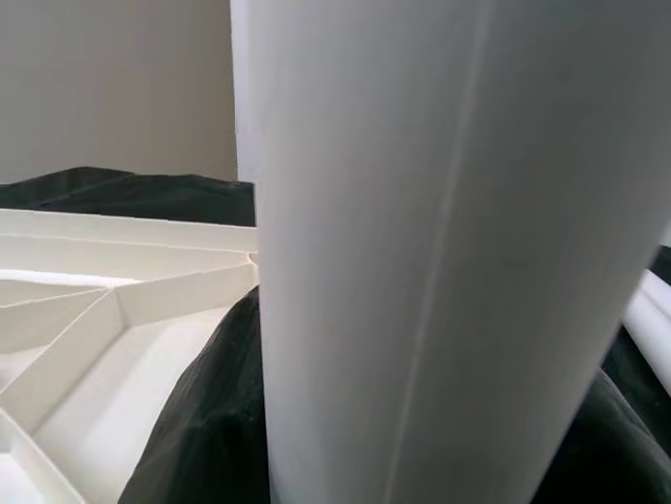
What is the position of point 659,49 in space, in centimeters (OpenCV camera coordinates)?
(3.2, -1.9, 4.1)

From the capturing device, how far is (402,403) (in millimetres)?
58

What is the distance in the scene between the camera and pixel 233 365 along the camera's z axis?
0.210ft

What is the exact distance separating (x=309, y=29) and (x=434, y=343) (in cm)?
4.0

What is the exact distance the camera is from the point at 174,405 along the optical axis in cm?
6.1

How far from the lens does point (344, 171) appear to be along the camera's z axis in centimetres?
4.9

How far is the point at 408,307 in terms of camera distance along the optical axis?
52 millimetres

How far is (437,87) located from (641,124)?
0.073 ft

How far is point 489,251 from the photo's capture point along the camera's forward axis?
0.049 meters

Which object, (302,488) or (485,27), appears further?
(302,488)

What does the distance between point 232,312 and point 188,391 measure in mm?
17

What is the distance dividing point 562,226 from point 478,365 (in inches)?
0.80

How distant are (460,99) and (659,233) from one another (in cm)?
3.4

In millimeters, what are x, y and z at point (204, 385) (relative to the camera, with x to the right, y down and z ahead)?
(-19, 20, 62)

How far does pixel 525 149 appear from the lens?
0.145ft

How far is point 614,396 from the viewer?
65 millimetres

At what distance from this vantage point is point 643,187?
1.89 inches

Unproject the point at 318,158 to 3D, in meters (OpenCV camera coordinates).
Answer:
(-0.002, -0.010, 0.050)
